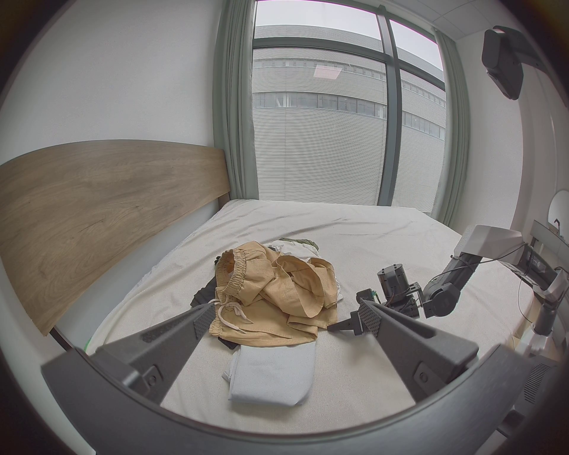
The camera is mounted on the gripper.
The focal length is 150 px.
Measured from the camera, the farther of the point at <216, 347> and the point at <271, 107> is the point at <271, 107>.
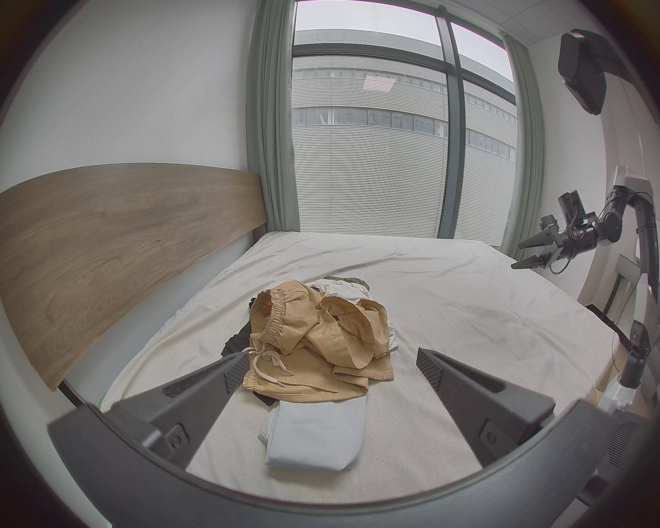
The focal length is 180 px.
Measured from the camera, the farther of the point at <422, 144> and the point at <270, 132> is the point at <422, 144>.
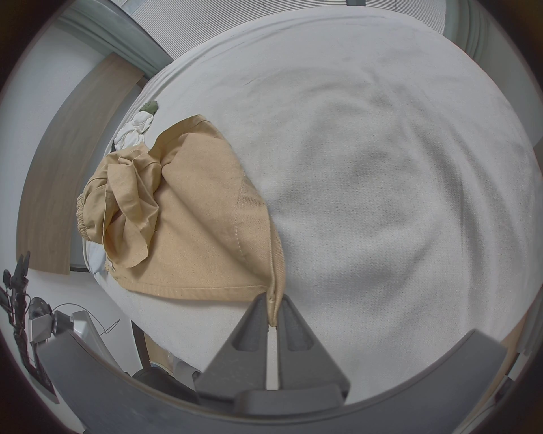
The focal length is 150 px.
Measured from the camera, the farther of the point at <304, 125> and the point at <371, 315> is the point at <304, 125>.
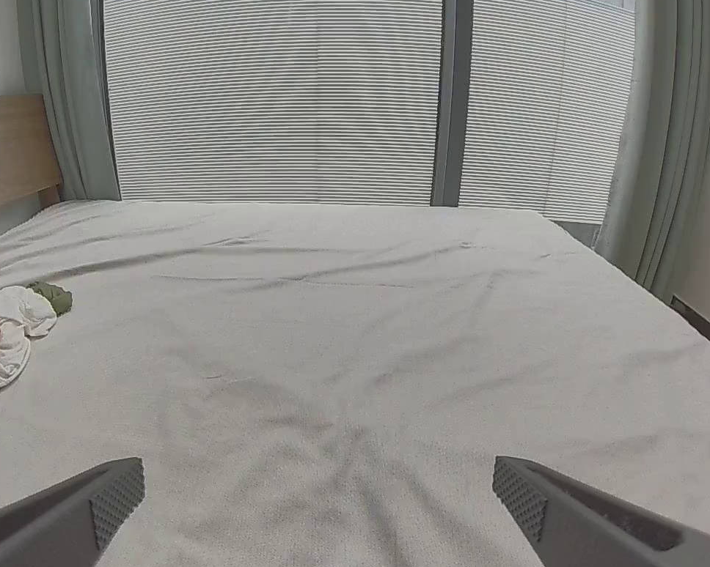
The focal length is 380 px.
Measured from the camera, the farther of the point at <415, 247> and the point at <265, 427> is the point at <415, 247>.
